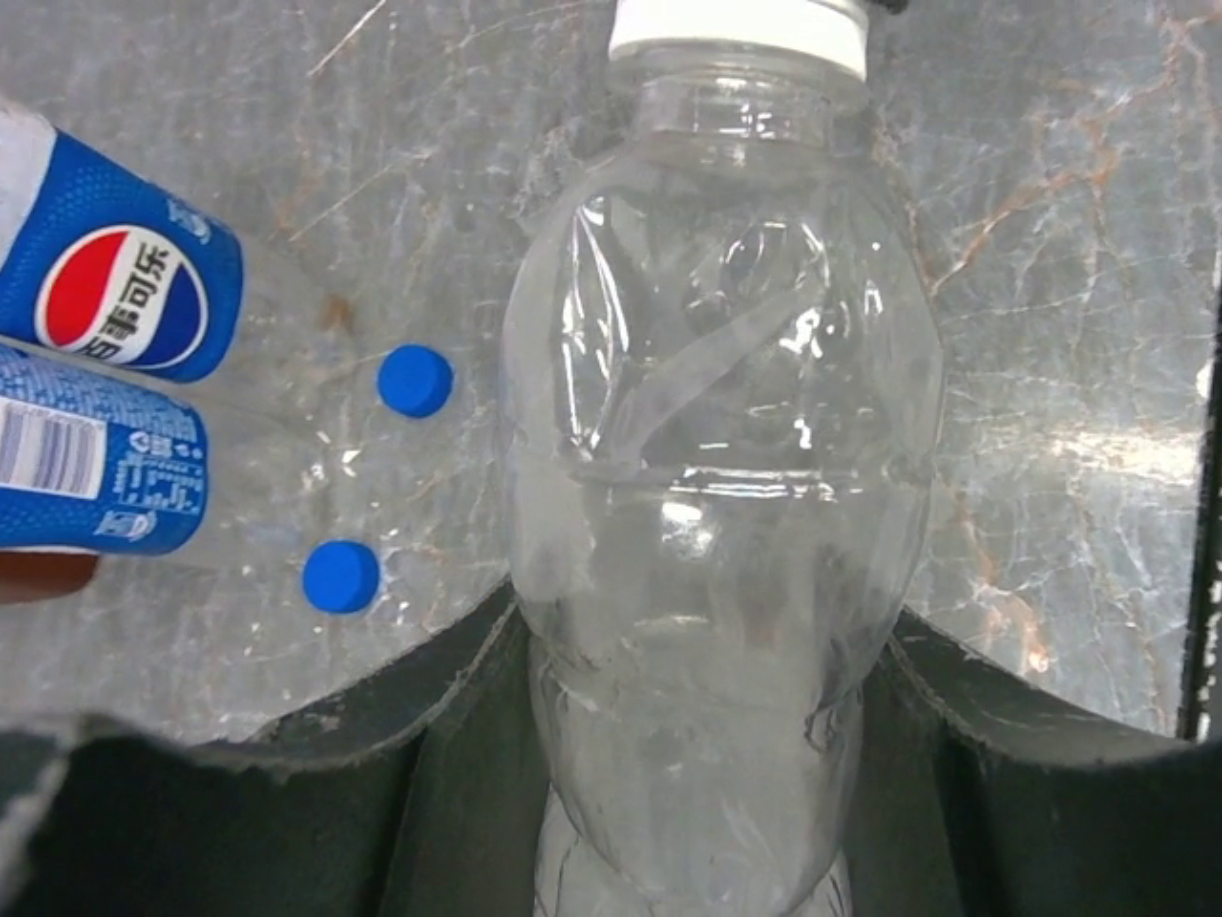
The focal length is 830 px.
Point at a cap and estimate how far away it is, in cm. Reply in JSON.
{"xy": [340, 568], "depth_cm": 33.7}
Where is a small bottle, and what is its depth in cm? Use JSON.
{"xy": [42, 457], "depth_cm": 24.0}
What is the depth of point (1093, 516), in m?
0.276
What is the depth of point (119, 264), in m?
0.263
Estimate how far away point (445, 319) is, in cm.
36.0
